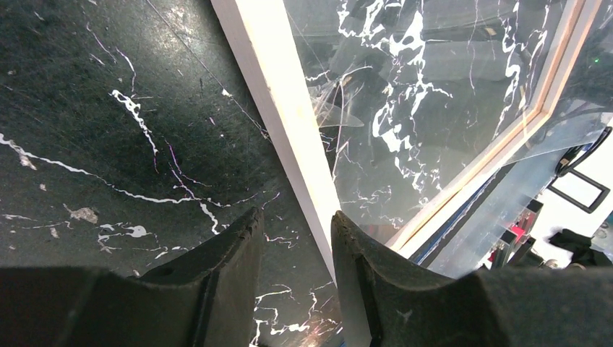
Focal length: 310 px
Query: Which is nearer in depth, the pale rail near <282, 94> or the spot at <41, 75>?
Result: I'd say the spot at <41, 75>.
Query: Is the spot at <395, 34> or the spot at <168, 194> the nearer one?
Result: Looks like the spot at <168, 194>.
Query: Compare the depth of the spot at <89, 66> and the spot at <426, 30>. Which is farther?
Result: The spot at <426, 30>, by depth.
Query: Need depth of the spot at <142, 100> from the camera. Measure in inches.
Result: Its depth is about 4.2in.
Query: How far is the spot at <284, 58> from me, looking through this camera, in inches?
Result: I'd estimate 4.6in.
Query: How far from the pale rail near <282, 94> is the spot at <395, 34>, in inches?
Result: Best guess: 3.3in.
Query: How far is the spot at <284, 58> to the spot at <426, 30>, in inches?
Result: About 4.3in apart.
